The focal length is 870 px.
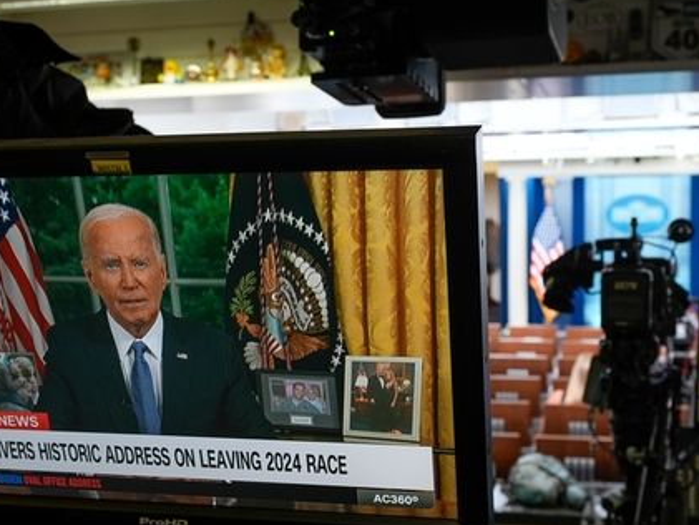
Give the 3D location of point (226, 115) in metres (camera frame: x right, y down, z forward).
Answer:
(-0.73, -0.88, 5.26)

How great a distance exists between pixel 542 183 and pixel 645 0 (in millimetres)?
12569

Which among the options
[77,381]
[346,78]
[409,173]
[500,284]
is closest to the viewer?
[409,173]

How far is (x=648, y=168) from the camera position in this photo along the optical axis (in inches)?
544

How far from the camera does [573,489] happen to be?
15.0 ft

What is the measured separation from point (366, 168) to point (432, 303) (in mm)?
176

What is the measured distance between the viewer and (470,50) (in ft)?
7.89

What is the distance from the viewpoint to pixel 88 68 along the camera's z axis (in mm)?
5023

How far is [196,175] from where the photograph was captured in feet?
3.49

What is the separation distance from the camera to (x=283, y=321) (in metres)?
1.08

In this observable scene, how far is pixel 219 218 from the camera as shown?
3.51ft

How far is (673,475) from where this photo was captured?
3.37 metres

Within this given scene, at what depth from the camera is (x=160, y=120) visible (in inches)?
216

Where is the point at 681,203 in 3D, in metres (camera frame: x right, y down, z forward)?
(6.43, -1.14, 16.52)

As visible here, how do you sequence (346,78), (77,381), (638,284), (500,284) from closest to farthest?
(77,381) < (346,78) < (638,284) < (500,284)

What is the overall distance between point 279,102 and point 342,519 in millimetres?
3946

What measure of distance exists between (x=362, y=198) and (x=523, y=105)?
14.1 feet

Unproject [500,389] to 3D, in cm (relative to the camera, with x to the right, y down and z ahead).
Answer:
(156, 131, 892)

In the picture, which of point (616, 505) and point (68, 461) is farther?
point (616, 505)

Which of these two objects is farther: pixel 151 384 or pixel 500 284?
pixel 500 284

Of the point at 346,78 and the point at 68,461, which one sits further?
the point at 346,78

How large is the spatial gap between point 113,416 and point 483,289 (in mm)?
528

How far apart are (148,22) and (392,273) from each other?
14.1ft
